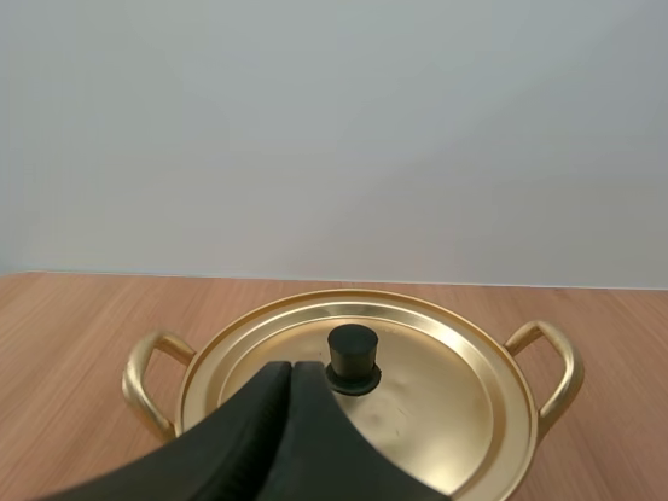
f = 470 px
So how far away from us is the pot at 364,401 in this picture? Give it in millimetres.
214 mm.
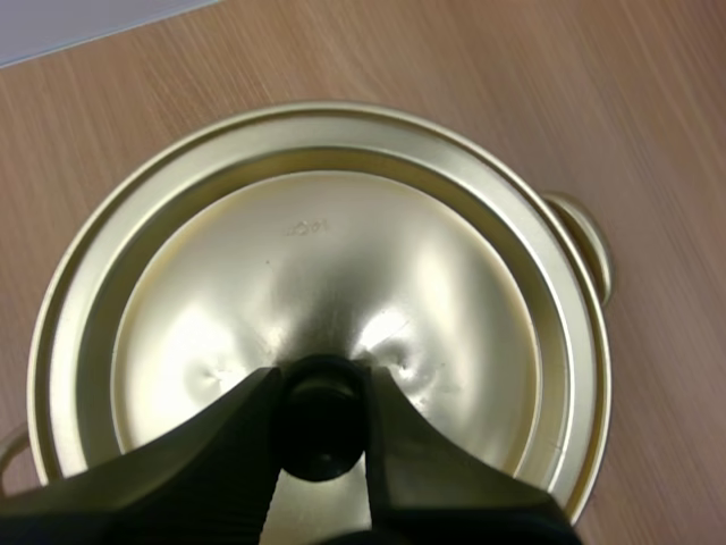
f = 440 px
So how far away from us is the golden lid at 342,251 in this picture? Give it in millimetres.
148 mm.
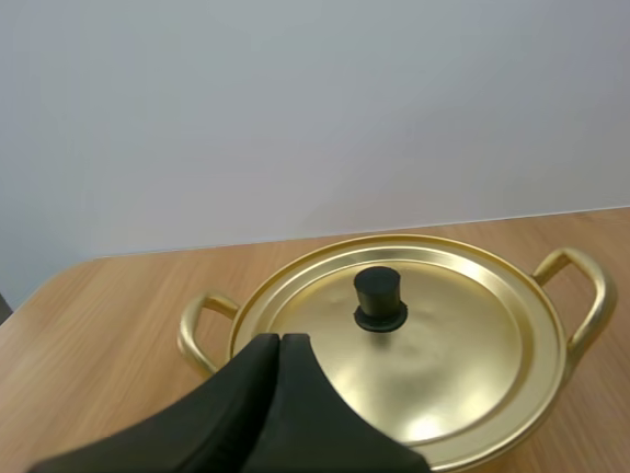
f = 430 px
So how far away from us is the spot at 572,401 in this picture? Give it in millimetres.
238 mm.
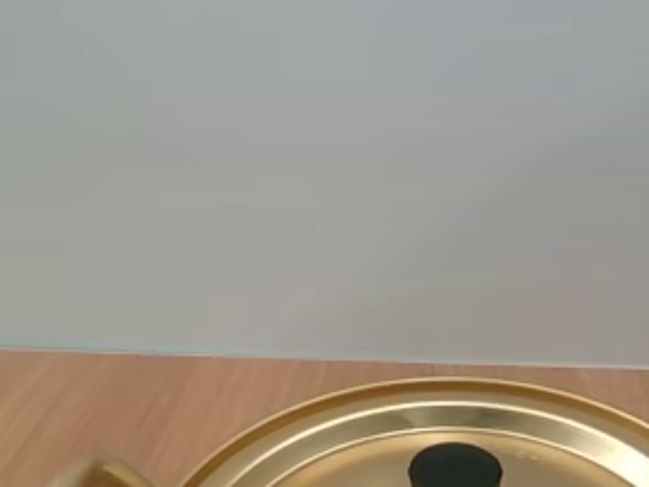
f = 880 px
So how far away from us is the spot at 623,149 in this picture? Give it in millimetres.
385 mm.
